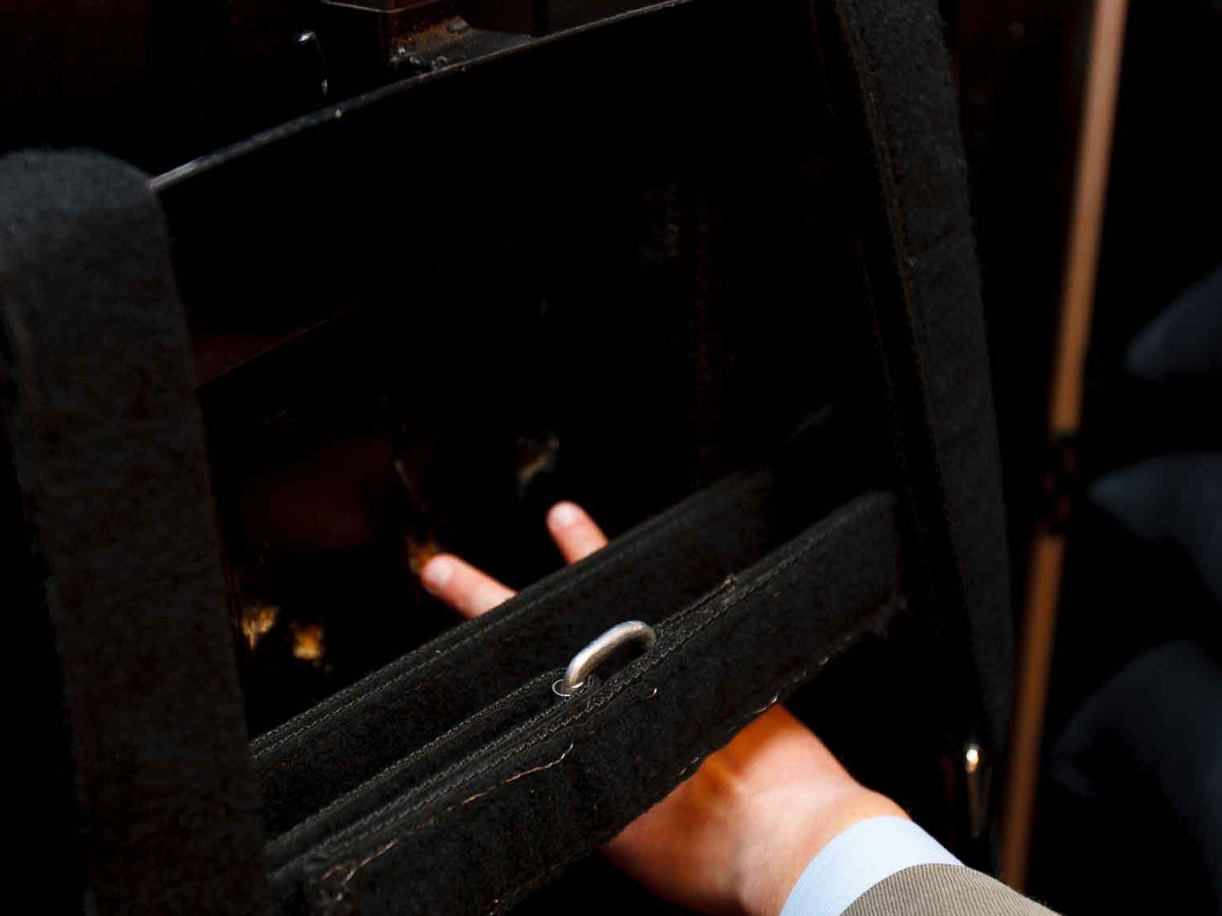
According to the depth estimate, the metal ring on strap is 70.0 cm from the camera.
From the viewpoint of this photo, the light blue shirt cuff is 77.4 cm away.
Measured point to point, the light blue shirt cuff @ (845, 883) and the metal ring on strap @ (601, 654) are 14.9 cm apart.
